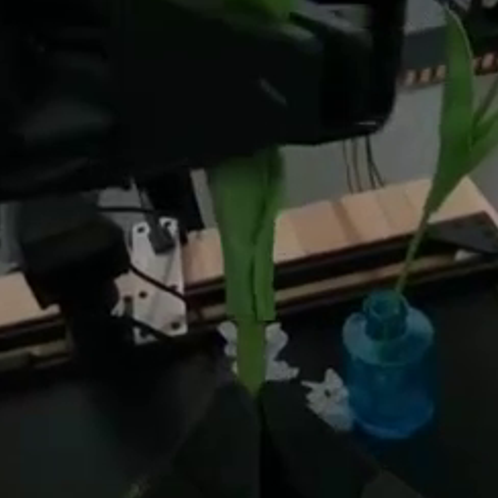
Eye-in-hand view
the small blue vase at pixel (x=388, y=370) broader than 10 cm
No.
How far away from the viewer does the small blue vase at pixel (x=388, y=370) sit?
About 45.2 cm.
